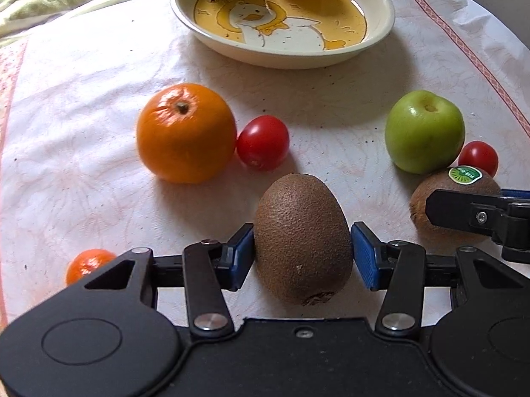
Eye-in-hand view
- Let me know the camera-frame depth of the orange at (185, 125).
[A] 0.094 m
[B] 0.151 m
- [B]
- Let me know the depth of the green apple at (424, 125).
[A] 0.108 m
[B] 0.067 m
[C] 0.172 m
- [C]
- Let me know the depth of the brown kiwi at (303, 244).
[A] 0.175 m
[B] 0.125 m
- [B]
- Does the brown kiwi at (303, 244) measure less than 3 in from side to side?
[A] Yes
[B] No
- [A]
